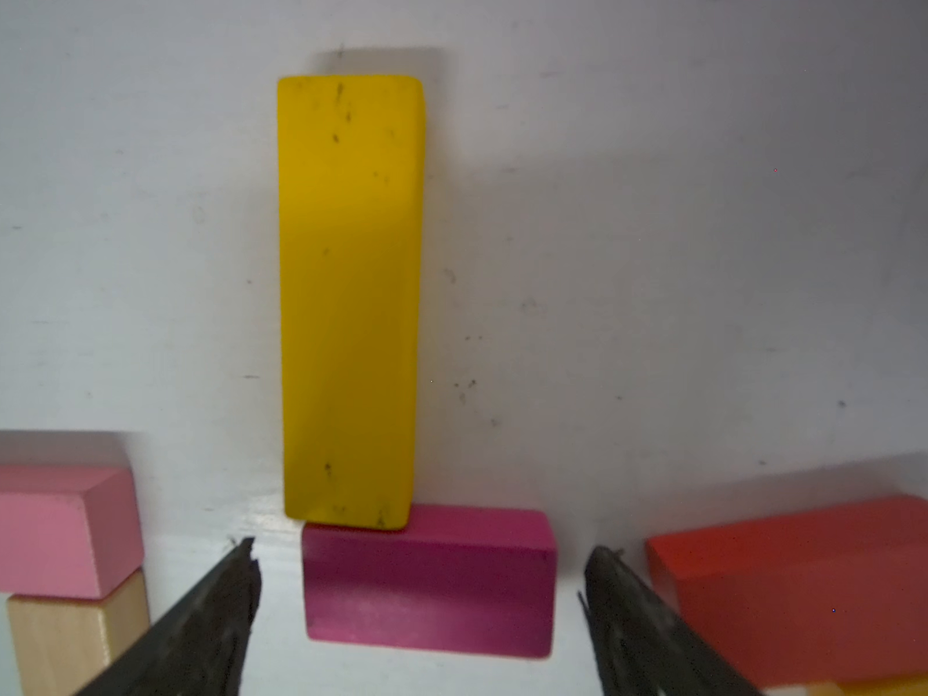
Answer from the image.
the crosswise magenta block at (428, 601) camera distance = 10 cm
